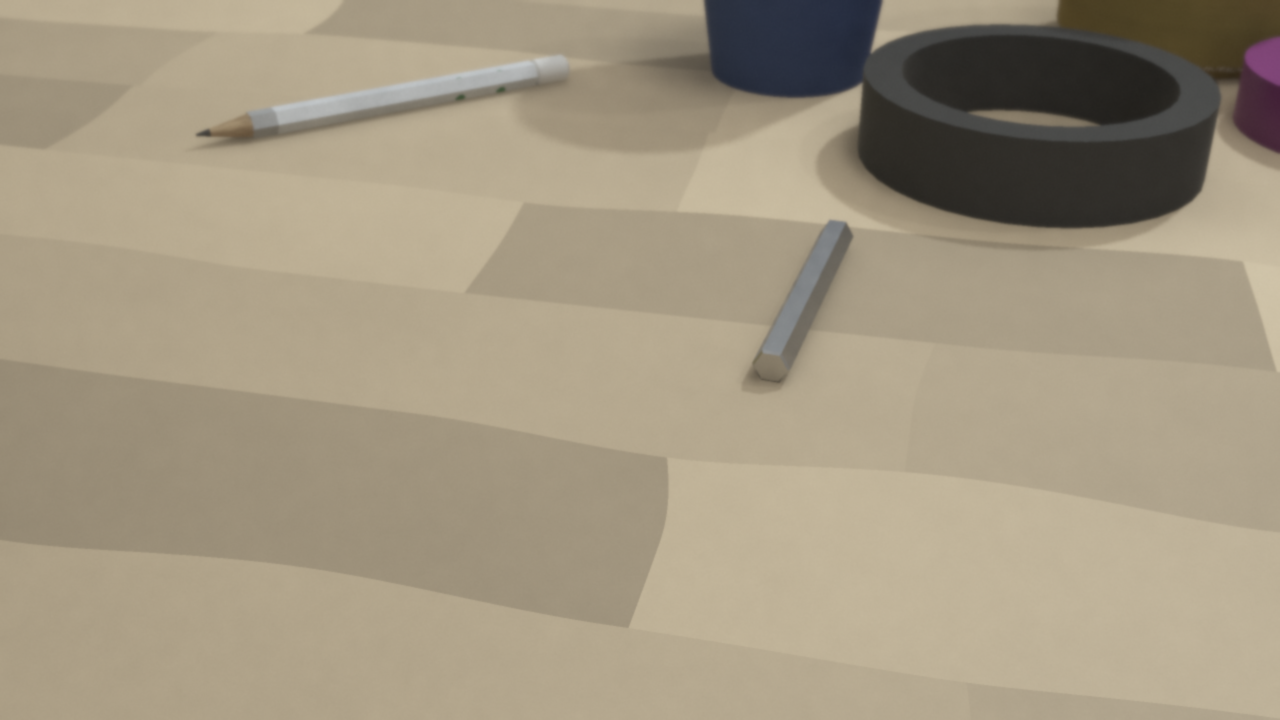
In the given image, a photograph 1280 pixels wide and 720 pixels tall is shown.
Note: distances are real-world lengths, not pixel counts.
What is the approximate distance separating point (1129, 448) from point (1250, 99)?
19.1cm

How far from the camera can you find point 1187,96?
421 mm

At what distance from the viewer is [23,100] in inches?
18.94

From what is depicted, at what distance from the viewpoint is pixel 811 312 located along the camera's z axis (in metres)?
0.351

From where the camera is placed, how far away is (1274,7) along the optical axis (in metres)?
0.490

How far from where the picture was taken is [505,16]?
1.834 feet

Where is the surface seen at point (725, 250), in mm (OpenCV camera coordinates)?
(21, -28, 391)

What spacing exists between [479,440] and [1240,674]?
14.7cm

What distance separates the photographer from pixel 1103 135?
0.396 metres

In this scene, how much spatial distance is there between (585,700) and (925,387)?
12.1 cm

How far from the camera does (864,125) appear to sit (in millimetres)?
437

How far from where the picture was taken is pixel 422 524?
0.288m

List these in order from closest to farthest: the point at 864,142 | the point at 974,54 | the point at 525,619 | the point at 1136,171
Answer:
the point at 525,619 → the point at 1136,171 → the point at 864,142 → the point at 974,54

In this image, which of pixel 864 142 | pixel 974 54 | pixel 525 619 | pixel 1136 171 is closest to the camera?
pixel 525 619

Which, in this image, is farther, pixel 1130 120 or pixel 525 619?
pixel 1130 120

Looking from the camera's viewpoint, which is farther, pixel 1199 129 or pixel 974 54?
pixel 974 54

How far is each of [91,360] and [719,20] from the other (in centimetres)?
23.1

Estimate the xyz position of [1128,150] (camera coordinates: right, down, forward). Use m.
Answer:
(0.124, -0.053, 0.395)

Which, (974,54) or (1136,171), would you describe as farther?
(974,54)

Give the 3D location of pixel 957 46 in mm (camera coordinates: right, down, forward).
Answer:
(95, -94, 465)

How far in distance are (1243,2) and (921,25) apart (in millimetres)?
111

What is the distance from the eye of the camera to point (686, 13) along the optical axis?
564 millimetres

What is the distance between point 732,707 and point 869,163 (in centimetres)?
22.4
